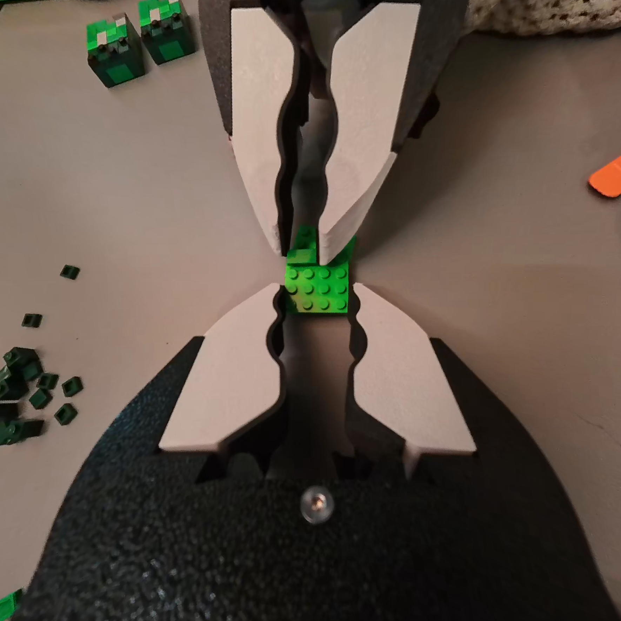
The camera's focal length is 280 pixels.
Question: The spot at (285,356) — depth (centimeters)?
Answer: 14.3 centimeters

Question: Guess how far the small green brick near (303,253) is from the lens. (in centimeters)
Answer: 14.3 centimeters

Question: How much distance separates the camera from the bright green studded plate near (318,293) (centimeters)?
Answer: 14.0 centimeters

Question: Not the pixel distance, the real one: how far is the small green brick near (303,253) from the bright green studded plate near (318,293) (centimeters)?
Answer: 2.2 centimeters

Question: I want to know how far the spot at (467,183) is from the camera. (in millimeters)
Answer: 154 millimeters

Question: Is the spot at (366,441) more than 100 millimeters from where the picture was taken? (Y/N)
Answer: N

